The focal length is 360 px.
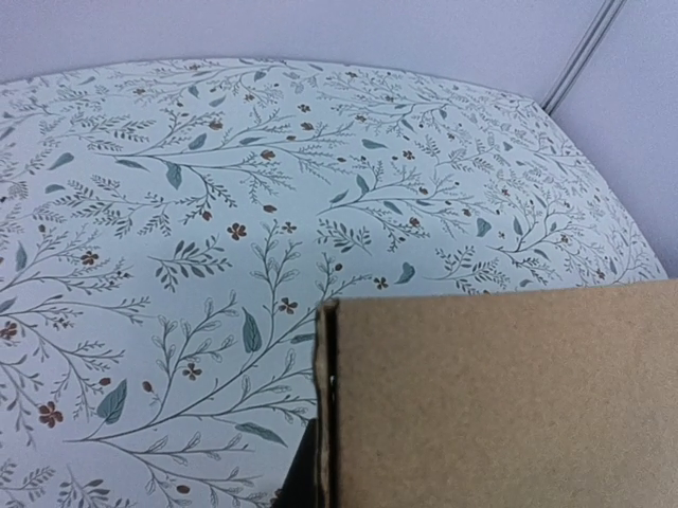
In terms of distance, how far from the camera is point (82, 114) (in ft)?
1.094

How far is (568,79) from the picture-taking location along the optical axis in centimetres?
67.0

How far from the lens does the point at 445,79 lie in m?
0.615

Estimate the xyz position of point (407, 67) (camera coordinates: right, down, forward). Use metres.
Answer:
(0.129, -0.326, 0.585)

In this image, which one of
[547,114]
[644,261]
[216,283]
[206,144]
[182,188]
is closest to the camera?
[216,283]

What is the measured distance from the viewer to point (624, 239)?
1.591ft

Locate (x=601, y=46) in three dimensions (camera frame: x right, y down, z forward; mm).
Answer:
(604, -461, 578)

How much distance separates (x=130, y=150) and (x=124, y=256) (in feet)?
0.429

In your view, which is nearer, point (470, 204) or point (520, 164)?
point (470, 204)

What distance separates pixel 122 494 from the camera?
16.1 centimetres

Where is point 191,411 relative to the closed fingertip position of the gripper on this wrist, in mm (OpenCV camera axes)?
(-94, 53, 114)

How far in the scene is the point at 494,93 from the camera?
65.6cm

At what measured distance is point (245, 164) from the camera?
1.133 feet

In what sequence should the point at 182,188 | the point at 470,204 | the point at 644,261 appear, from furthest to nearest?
the point at 644,261 → the point at 470,204 → the point at 182,188

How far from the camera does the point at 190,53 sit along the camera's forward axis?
447 mm

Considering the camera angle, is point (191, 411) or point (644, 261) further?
point (644, 261)

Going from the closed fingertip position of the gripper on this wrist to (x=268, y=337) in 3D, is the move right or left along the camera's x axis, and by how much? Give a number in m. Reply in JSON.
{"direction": "left", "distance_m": 0.049}

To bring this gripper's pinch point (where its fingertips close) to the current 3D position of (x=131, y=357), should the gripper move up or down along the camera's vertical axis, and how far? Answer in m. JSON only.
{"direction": "down", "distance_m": 0.022}

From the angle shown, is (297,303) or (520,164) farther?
(520,164)

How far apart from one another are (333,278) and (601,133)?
0.744 meters

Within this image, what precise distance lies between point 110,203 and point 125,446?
0.204 meters

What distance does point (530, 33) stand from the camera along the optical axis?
56.9 centimetres

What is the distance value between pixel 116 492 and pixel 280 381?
0.451ft

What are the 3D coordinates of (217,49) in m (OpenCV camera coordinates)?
(-0.174, -0.294, 0.458)

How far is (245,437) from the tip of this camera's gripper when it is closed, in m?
0.145

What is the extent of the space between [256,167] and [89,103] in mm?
243

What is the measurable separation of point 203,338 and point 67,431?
0.121 meters
